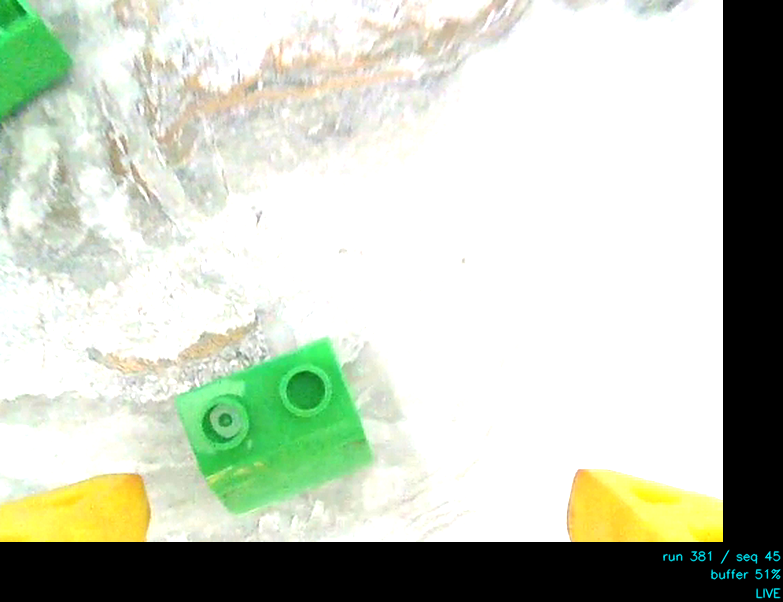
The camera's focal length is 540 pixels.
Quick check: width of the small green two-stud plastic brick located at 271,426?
31 mm
